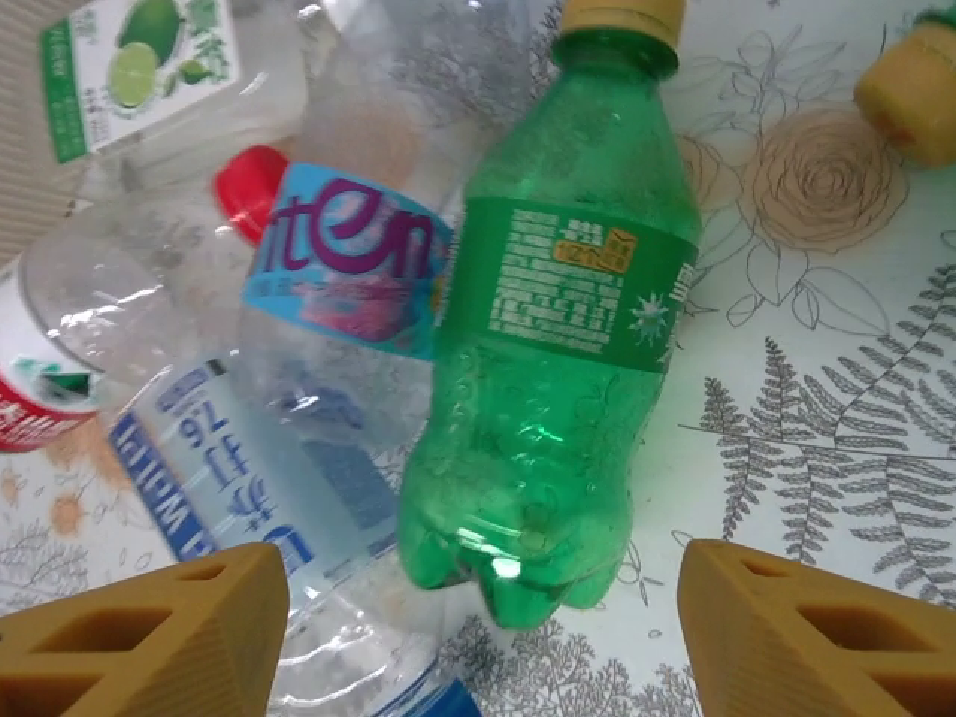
[request] Before approaching the green bottle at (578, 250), how far must I move horizontally and vertically to be lined up?
[reply] right: 20 mm and up: 37 mm
[request] How should I move, left or right, to get my gripper in line with the red label at (32, 426)?
[reply] left
[request] How far to go forward till I'm level with the red label at (32, 426)?
[reply] ~113 mm
[request] By how much should the gripper move forward to bring its tips level with the green bottle?
[reply] ~53 mm
